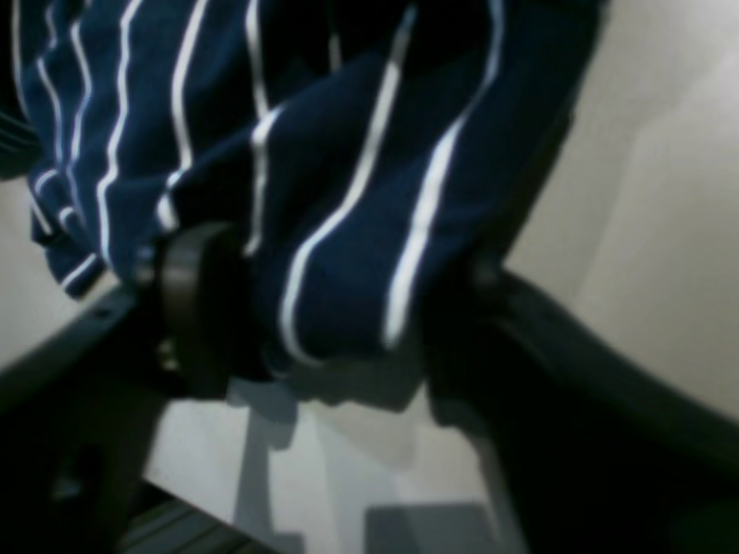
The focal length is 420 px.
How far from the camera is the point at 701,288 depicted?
91 mm

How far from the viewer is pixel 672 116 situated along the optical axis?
0.092m

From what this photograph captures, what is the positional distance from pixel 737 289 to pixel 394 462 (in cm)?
8.6

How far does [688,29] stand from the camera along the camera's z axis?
9.0 cm

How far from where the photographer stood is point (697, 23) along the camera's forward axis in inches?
3.50

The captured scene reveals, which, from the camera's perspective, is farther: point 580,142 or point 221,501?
point 221,501

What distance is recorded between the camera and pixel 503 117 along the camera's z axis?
0.286ft

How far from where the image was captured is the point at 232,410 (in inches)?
5.83

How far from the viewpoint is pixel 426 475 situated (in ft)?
0.376

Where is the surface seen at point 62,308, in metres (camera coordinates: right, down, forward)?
(-0.164, 0.017, 0.208)

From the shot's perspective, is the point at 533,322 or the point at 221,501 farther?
the point at 221,501

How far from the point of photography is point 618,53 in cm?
9.4

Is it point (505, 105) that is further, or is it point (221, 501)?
point (221, 501)

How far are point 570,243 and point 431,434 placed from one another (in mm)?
58

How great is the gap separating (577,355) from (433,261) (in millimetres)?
29

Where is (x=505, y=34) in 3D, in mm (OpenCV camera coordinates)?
(29, -52, 94)

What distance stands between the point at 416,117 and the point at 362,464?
0.095 meters

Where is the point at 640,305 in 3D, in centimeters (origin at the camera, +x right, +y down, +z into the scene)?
(5.7, 0.6, 9.5)

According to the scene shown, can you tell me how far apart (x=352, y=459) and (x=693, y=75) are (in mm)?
122

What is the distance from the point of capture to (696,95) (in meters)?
0.089

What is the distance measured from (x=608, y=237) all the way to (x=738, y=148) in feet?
0.087
